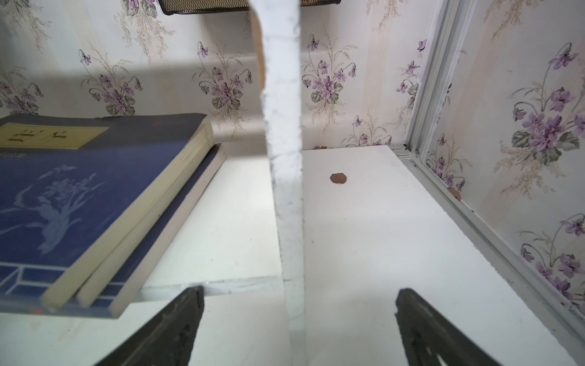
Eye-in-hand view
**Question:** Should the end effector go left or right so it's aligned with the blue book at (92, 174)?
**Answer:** left

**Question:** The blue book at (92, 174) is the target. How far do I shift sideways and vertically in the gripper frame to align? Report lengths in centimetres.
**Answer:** 11.6 centimetres left and 3.9 centimetres up

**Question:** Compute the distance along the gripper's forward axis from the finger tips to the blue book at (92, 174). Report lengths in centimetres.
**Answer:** 4.3 centimetres

